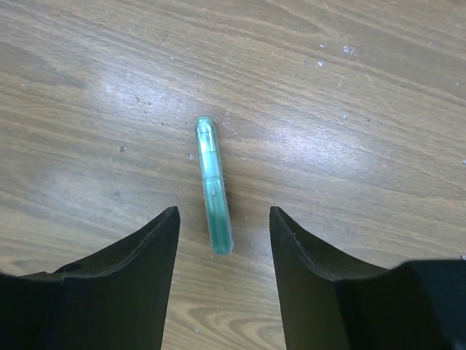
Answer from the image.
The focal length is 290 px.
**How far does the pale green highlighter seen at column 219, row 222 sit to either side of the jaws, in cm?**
left by 0.3

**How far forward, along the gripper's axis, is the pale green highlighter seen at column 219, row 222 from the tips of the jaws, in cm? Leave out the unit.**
0.9

